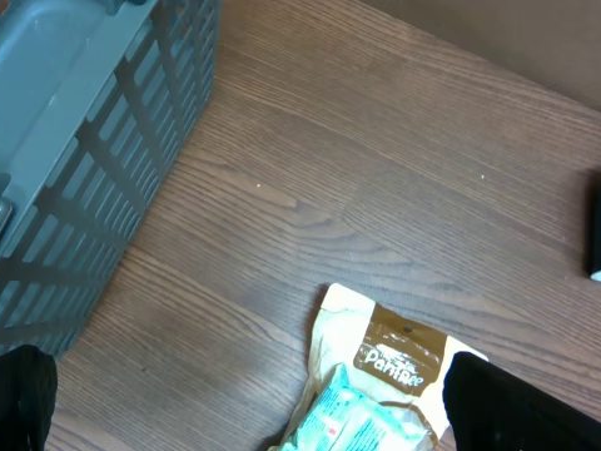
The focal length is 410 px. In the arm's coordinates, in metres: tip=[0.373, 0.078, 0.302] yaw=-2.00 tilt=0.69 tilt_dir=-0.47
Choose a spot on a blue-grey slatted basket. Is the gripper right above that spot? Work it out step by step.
Blue-grey slatted basket: pixel (25, 100)
Where the gripper would land: (232, 333)
Gap right in the image ≈ -0.218 m
Gap up in the image ≈ 0.232 m
Image right, in the arm's axes = (cos(yaw), sin(yaw)) = (cos(-2.00), sin(-2.00)) = (-0.416, -0.909)
Image up, in the arm's axes = (-sin(yaw), cos(yaw)) = (0.909, -0.416)
Move = gap right * image right + gap up * image up = -0.218 * (-0.416, -0.909) + 0.232 * (0.909, -0.416) = (0.302, 0.102) m
Goal = tip + move = (0.373, 0.078) + (0.302, 0.102) = (0.675, 0.180) m
Distance to move = sqrt(0.302^2 + 0.102^2) = 0.319 m
Lined up (within 0.02 m)? 0.319 >= 0.02, so no
